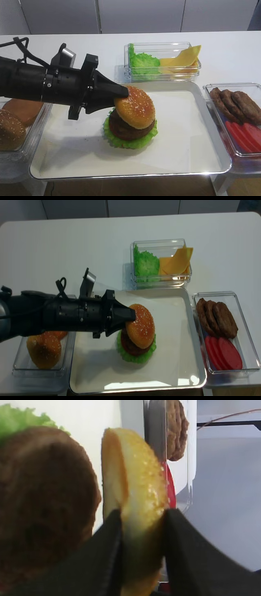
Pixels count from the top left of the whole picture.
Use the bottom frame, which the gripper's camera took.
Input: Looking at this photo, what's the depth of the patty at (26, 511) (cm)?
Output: 13.2
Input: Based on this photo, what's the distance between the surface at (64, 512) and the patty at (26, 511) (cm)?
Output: 2.8
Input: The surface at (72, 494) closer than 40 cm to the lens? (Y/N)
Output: Y
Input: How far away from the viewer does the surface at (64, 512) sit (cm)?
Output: 15.7
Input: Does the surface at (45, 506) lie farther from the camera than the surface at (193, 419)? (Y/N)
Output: N
